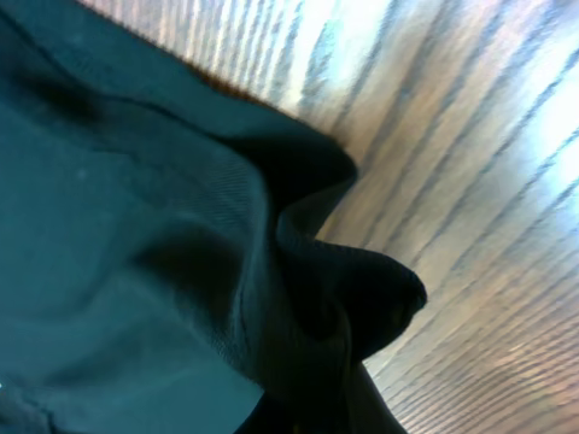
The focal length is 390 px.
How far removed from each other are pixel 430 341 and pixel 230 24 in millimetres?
135

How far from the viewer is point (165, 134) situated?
13.0cm

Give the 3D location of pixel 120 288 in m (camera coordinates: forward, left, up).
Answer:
(0.206, 0.086, -0.036)

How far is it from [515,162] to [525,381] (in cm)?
10.2

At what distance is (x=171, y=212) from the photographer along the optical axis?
0.509 feet

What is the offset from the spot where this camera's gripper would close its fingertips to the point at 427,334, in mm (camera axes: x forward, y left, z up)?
(58, -48, -13)

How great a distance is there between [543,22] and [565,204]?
4.9 cm

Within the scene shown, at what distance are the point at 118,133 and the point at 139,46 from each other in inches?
1.28

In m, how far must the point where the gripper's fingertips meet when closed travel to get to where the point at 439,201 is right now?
0.06

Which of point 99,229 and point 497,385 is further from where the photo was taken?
point 99,229

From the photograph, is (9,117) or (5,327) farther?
(5,327)

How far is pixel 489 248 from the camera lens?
0.388ft

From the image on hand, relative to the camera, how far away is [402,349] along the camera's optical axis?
0.16m

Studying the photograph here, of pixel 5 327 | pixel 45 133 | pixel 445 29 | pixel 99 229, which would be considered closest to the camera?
pixel 445 29

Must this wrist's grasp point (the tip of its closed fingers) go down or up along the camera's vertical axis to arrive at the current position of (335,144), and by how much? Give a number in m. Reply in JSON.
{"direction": "up", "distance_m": 0.056}

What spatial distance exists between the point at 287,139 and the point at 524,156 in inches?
2.56

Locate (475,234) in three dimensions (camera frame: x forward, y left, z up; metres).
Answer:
(0.117, -0.058, -0.005)

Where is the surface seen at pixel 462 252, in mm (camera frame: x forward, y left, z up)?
(123, -56, -12)

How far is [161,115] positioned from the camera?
12.7 centimetres

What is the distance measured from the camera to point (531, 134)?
93 mm

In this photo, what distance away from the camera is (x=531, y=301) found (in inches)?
4.91

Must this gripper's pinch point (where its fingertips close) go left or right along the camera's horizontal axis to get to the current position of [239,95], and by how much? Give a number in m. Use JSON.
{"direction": "left", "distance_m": 0.022}

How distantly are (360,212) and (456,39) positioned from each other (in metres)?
0.06

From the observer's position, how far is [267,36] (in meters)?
0.10

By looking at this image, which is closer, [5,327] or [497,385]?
[497,385]

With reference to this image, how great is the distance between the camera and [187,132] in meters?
0.13

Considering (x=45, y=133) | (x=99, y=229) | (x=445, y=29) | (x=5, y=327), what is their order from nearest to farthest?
1. (x=445, y=29)
2. (x=45, y=133)
3. (x=99, y=229)
4. (x=5, y=327)
